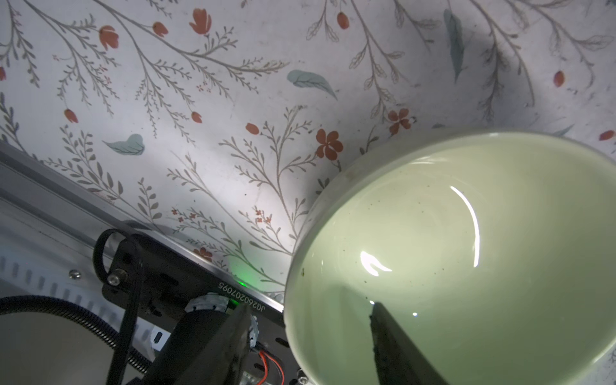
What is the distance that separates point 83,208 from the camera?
0.549 ft

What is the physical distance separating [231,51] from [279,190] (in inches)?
3.33

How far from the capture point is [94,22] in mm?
126

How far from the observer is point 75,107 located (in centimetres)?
14.2

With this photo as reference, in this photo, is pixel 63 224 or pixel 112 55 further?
pixel 63 224

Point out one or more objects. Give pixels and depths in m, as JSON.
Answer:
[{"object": "pale green bowl", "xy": [467, 249], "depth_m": 0.150}]

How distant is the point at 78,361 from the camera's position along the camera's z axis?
8.89 inches

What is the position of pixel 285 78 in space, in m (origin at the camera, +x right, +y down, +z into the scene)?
(-0.014, -0.065, 0.131)

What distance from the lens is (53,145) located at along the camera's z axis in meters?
0.151

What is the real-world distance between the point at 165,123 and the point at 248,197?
0.231 feet

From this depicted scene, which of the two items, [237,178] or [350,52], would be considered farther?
[237,178]

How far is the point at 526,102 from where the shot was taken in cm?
13.0

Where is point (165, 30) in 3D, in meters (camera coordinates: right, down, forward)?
(-0.083, -0.088, 0.126)

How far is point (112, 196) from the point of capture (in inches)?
6.39

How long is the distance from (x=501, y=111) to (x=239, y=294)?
8.89 inches

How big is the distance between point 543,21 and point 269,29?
0.149 meters

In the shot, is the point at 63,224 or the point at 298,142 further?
the point at 63,224

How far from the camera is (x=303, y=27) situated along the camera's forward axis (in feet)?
0.401
